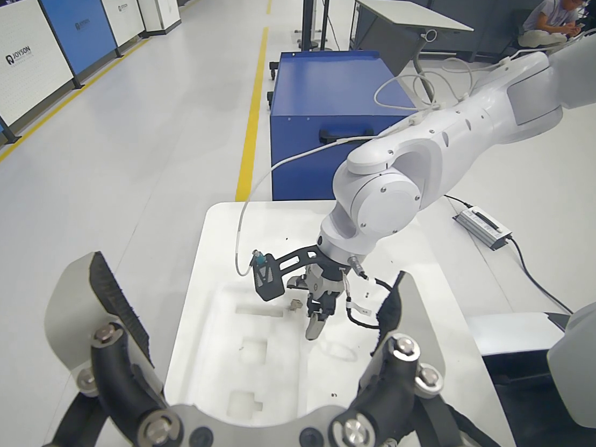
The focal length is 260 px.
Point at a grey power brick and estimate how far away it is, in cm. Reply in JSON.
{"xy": [482, 228], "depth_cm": 137.1}
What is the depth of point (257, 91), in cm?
280.4
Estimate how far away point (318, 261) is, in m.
0.363
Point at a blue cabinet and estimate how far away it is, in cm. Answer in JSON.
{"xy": [329, 95], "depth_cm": 74.5}
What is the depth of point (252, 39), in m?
4.086
